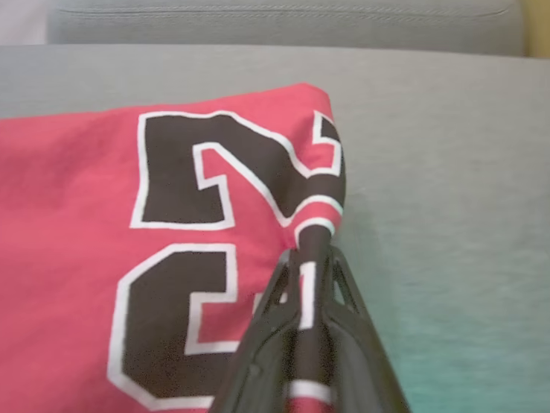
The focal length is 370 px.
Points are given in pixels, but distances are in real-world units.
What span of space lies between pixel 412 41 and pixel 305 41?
0.108m

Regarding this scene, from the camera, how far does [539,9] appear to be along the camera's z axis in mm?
382

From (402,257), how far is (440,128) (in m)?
0.081

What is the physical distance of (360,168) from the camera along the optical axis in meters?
0.162

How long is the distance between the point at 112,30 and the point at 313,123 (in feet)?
1.236

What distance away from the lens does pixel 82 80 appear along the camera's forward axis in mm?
242

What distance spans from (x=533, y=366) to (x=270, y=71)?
0.198 metres

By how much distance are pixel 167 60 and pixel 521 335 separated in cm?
24.5

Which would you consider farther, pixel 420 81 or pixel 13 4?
pixel 13 4

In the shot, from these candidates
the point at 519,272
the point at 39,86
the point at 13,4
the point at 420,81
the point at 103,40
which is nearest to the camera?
the point at 519,272

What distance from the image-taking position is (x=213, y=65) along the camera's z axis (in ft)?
0.786

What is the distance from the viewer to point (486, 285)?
0.121 m

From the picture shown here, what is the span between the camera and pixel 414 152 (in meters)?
0.166

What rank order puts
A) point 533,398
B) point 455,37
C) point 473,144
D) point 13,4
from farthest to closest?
1. point 13,4
2. point 455,37
3. point 473,144
4. point 533,398

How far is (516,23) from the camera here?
1.192 feet

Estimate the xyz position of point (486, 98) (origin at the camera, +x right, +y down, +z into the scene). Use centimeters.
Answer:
(11.4, -5.9, 19.2)

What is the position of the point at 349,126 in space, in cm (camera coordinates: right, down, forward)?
(3.7, -4.0, 18.3)

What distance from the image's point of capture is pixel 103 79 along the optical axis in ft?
0.784

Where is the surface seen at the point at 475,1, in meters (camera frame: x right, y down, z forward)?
(0.200, -0.204, 0.357)

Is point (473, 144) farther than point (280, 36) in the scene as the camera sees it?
No

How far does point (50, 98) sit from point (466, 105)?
0.773 ft

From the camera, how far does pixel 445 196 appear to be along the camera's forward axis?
148mm
